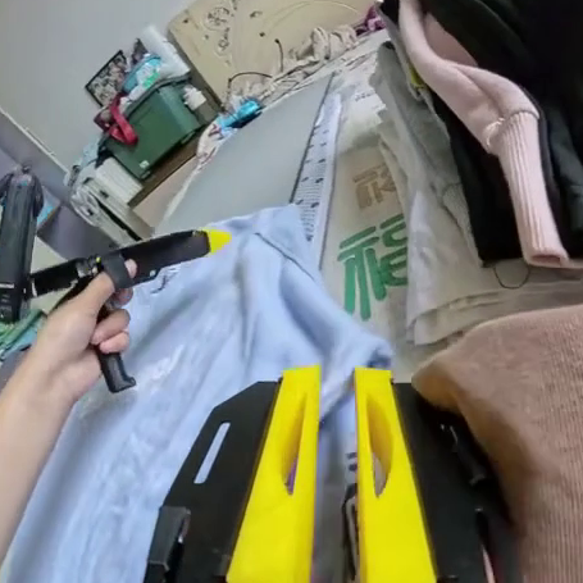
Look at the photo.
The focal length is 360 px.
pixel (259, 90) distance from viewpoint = 162.6 cm
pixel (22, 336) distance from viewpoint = 213.4 cm
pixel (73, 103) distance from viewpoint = 211.7 cm
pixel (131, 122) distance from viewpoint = 192.9 cm
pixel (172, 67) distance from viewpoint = 186.5 cm
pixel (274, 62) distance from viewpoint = 165.1 cm
